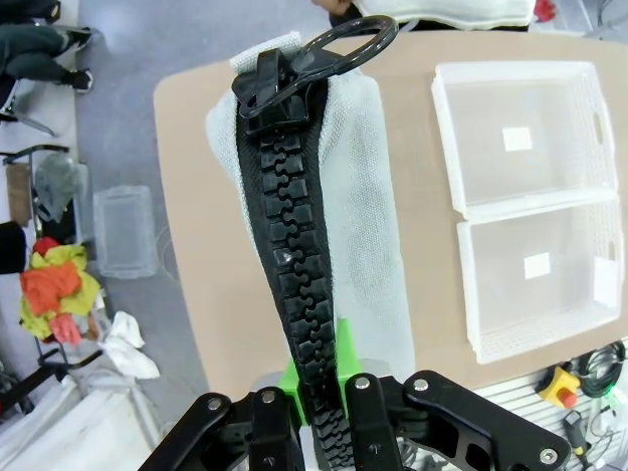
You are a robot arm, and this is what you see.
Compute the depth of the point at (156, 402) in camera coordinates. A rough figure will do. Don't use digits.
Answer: One hundred fifty-five centimetres.
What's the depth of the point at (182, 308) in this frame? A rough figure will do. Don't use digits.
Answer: One hundred forty-eight centimetres.
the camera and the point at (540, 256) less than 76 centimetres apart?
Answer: Yes.
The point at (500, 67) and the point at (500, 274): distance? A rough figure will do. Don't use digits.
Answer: Thirty-two centimetres.
